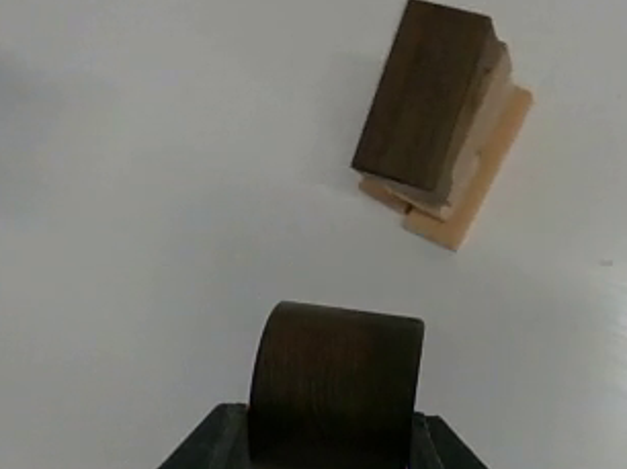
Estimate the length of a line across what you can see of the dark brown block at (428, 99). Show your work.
Actual size ≈ 5.9 cm
Edge pixels: (397, 183), (462, 10)
Size in the image = √((462 - 397)² + (183 - 10)²) = 185 px
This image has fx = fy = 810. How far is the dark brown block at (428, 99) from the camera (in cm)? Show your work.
Distance from the camera = focal length · actual size / size in the image = 810 · 5.9 / 185 = 25.8 cm
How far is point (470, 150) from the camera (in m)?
0.301
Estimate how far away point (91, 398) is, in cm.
41.1
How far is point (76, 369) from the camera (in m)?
0.414
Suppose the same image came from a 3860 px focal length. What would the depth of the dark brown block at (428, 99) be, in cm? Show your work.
Distance from the camera = focal length · actual size / size in the image = 3860 · 5.9 / 185 = 123.1 cm
